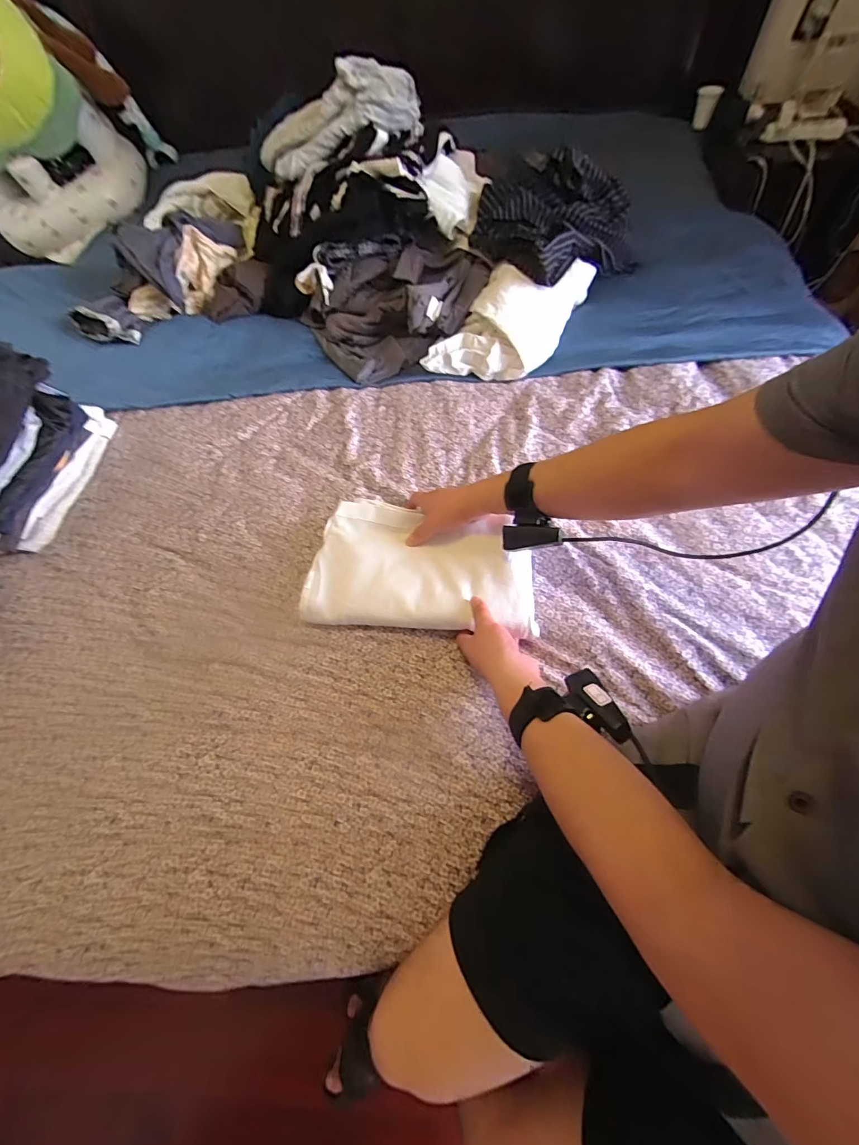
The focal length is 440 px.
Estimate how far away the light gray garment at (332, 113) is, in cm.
78.9
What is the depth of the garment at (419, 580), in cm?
58.6
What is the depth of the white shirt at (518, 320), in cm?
77.8
